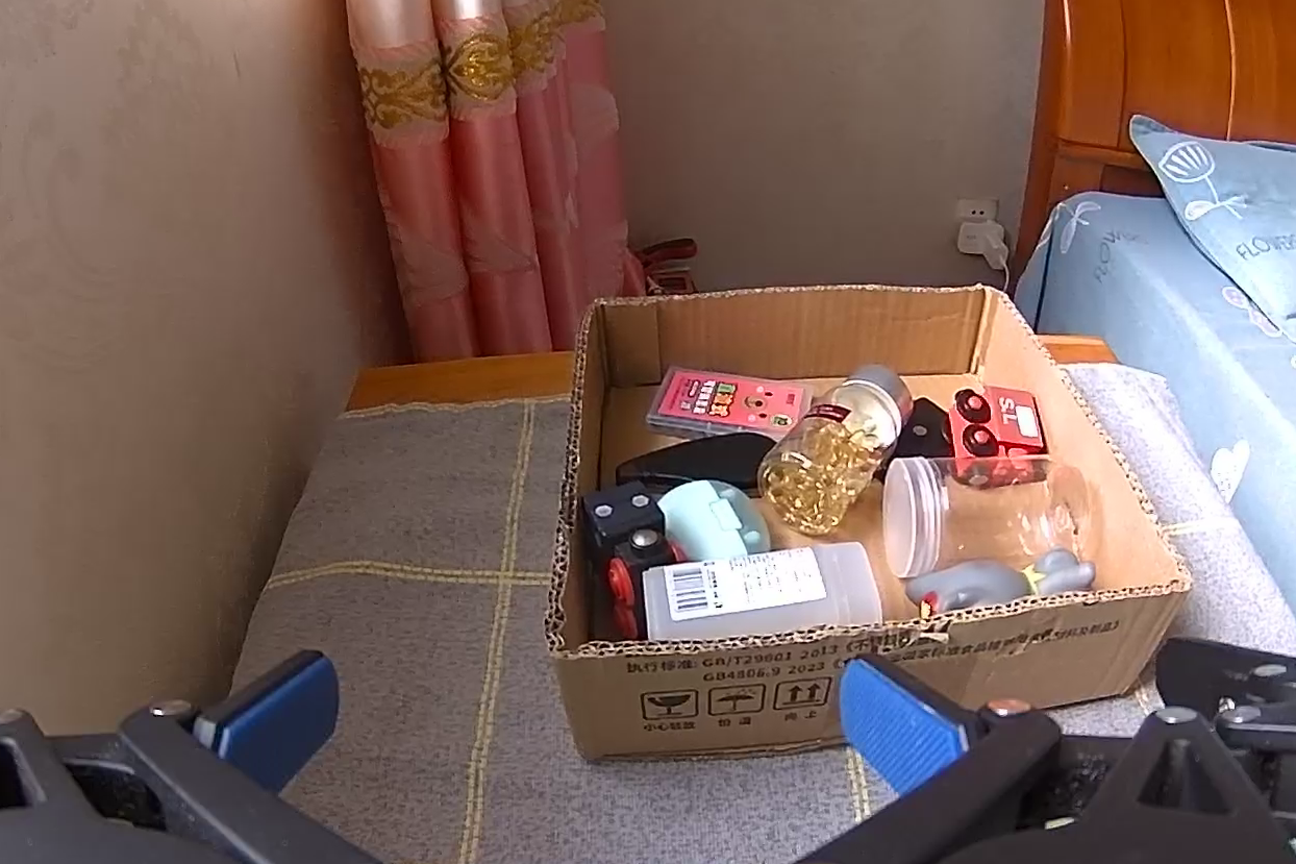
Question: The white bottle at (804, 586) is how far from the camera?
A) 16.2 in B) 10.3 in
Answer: B) 10.3 in

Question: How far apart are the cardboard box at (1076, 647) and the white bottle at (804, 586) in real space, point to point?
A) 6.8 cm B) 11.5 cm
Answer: B) 11.5 cm

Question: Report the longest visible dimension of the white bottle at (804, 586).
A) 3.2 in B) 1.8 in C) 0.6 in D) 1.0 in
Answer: A) 3.2 in

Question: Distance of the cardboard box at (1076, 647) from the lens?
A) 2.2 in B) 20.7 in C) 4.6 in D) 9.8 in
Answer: D) 9.8 in

